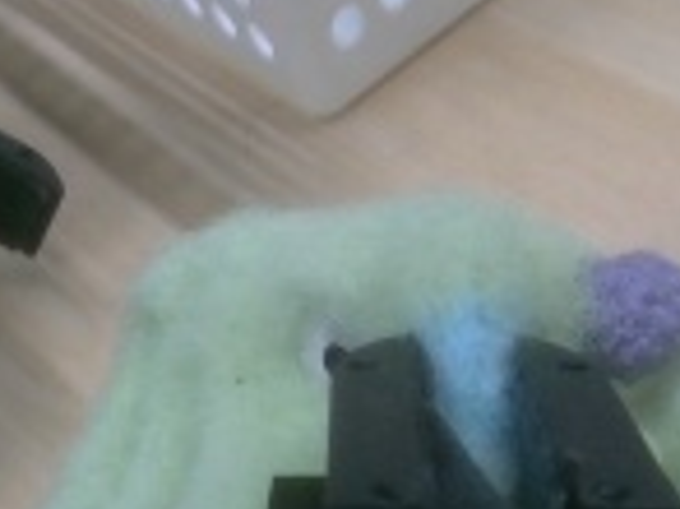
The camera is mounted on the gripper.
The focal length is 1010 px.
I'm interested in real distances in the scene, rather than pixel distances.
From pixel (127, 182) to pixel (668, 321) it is 162 mm.
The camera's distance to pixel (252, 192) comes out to 240 mm.
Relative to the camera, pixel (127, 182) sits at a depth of 254 mm.
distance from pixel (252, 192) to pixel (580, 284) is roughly 127 mm
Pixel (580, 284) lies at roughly 126 mm from the camera.
